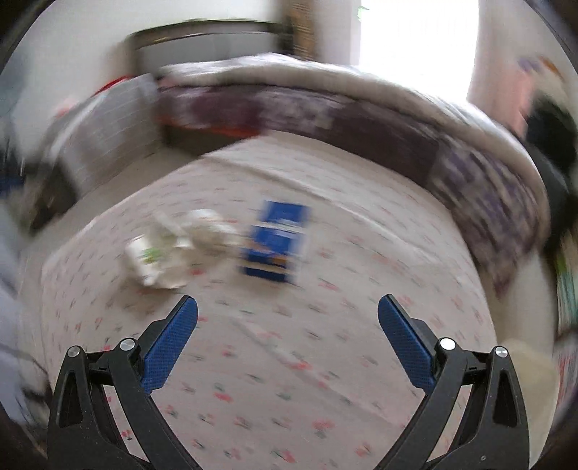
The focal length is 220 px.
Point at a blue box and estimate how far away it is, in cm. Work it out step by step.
Pixel: (276, 240)
Edges: (250, 233), (300, 246)
Size in pixels = sqrt((300 - 250)^2 + (246 - 233)^2) = 52 px
Physical size: about 5.9 cm
Distance from the camera = focal length * physical size / size in pixels = 220 * 5.9 / 52 = 25.0 cm
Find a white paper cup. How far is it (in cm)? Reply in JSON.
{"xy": [150, 259], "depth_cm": 21.6}
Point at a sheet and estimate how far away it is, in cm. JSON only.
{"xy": [289, 362], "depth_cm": 17.5}
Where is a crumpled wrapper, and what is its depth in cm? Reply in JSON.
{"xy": [210, 228], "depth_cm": 25.2}
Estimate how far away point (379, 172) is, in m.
0.38
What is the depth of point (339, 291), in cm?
22.4
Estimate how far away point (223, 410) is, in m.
0.14
